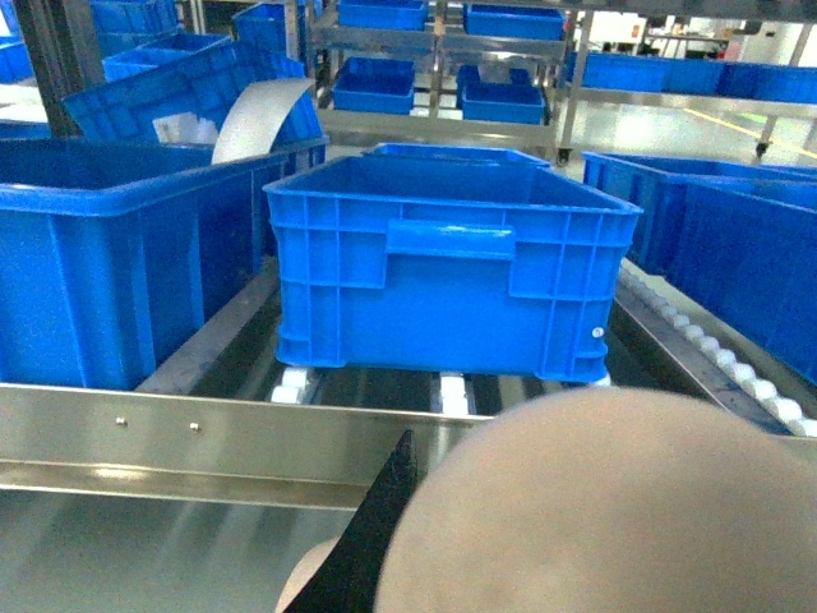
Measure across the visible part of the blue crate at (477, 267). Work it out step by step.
True size ≈ 28.8 cm
Endpoints: (280, 256), (615, 276)
Apparent size = √((615 − 280)² + (276 − 256)²) = 336 px
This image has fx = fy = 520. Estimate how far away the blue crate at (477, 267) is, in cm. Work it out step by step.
Distance = focal length × true size / apparent size = 520 × 28.8 / 336 = 44.6 cm
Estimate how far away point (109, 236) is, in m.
0.372
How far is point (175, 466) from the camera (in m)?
0.421
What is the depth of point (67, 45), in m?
1.039
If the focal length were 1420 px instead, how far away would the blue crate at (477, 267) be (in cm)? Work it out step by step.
Distance = focal length × true size / apparent size = 1420 × 28.8 / 336 = 121.7 cm
